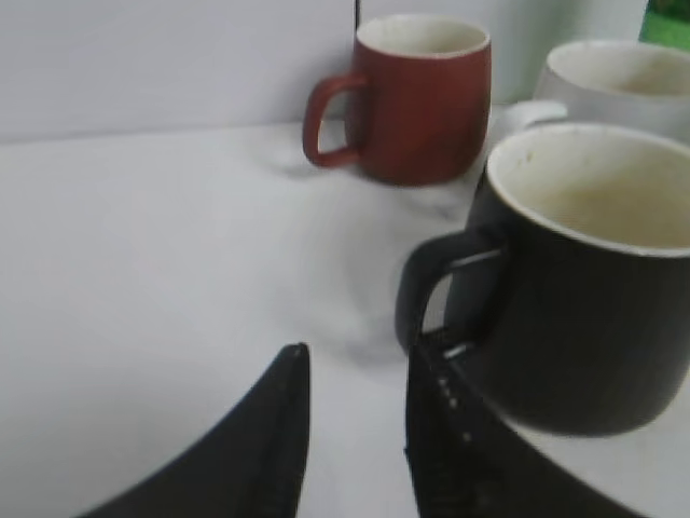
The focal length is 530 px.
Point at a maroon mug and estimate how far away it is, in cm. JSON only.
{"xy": [417, 83], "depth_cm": 28.8}
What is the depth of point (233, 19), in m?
0.36
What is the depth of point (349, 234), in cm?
28.9
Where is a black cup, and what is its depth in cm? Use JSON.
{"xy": [566, 326], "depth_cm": 16.4}
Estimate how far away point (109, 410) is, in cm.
20.1
